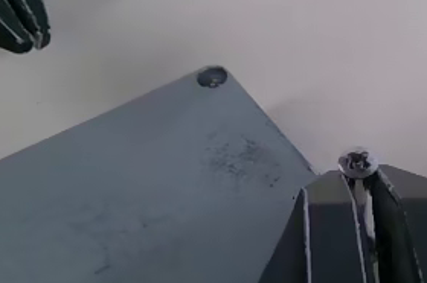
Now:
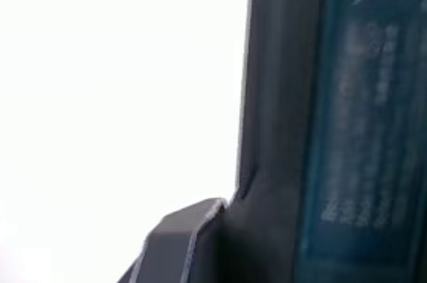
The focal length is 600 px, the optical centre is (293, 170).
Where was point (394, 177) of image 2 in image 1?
moved
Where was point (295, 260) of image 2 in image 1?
moved
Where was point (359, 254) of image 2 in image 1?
moved
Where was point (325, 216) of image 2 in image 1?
moved
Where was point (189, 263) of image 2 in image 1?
on the gripper
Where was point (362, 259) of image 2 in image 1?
moved
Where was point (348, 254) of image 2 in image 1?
moved
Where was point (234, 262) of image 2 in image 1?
on the gripper
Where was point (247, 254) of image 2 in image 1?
on the gripper
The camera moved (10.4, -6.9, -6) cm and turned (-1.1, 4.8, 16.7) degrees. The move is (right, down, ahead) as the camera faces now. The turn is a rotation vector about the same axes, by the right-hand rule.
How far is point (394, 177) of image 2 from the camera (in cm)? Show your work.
Same point in image 1: it moved, so can't triangulate
Depth by eye ≈ 6.5 cm
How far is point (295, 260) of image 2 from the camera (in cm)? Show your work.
Same point in image 1: it moved, so can't triangulate
Depth by eye ≈ 7.0 cm
